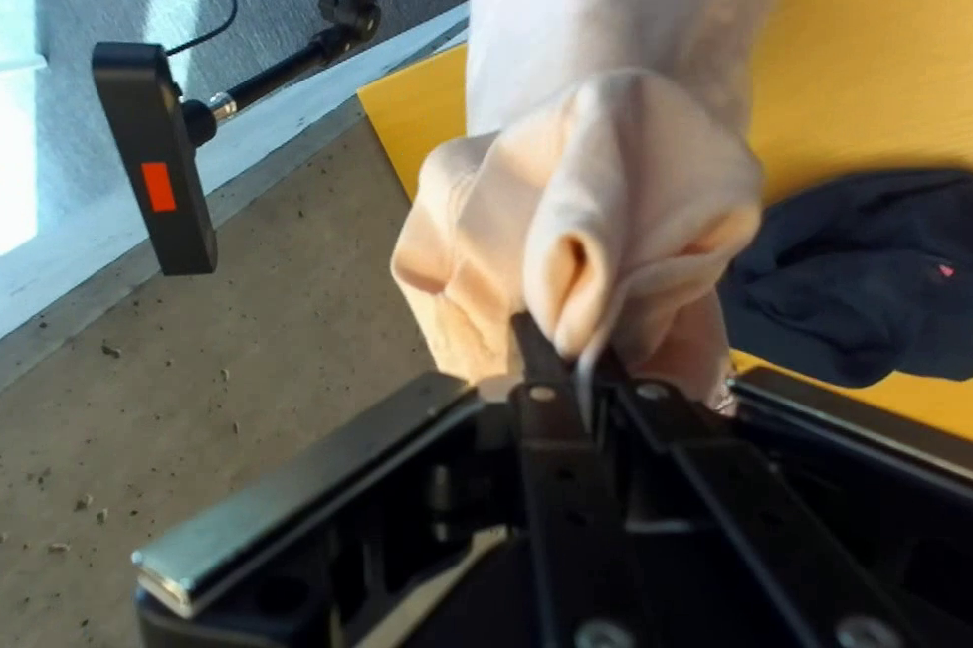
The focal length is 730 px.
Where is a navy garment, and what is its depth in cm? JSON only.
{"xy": [900, 273], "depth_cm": 56.2}
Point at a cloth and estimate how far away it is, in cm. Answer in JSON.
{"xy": [582, 222], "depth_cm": 14.7}
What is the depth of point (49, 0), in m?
2.01
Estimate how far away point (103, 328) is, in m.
0.53
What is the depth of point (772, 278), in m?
0.60
